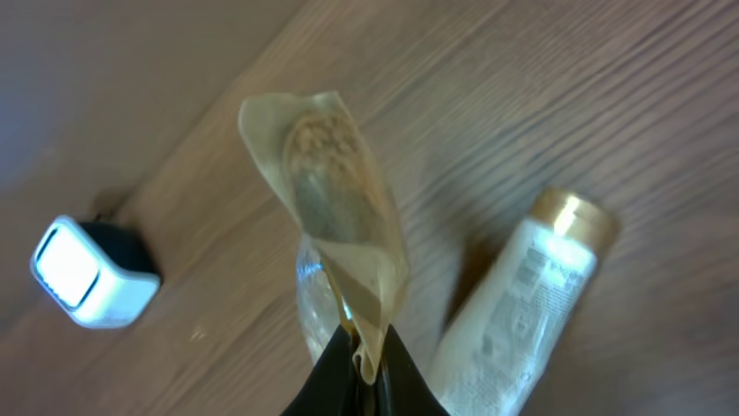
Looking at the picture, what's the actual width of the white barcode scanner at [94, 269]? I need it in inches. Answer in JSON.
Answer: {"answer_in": 5.7}
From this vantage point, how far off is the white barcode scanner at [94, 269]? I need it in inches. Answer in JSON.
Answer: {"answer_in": 16.7}
